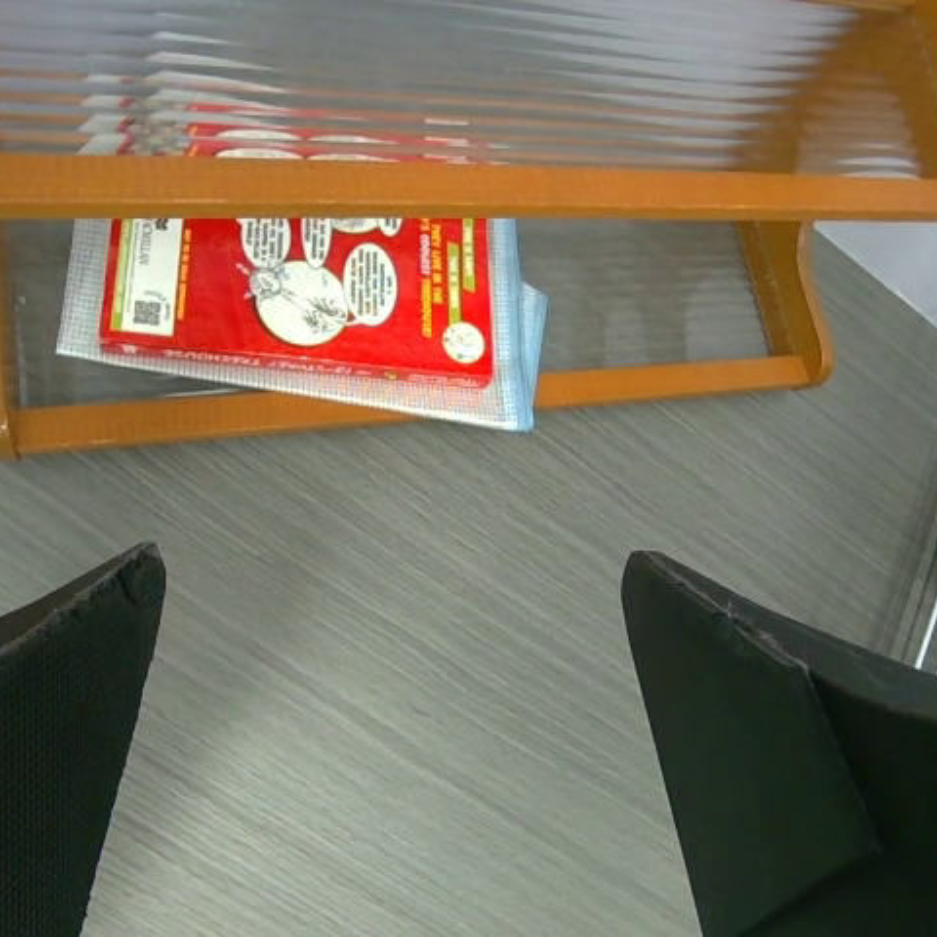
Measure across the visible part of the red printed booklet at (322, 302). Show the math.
Actual size: about 19.6 cm
Edges: (104, 302), (490, 302)
Size in pixels = 490 - 104 = 386 px
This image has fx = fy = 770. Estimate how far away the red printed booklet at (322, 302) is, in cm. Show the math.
Depth = focal length * actual size / size in pixels = 770 * 19.6 / 386 = 39.1 cm
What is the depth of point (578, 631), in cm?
43.1
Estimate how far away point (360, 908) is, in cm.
36.3
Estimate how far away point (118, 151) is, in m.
0.38
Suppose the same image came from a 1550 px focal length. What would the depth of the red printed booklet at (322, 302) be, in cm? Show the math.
Depth = focal length * actual size / size in pixels = 1550 * 19.6 / 386 = 78.7 cm
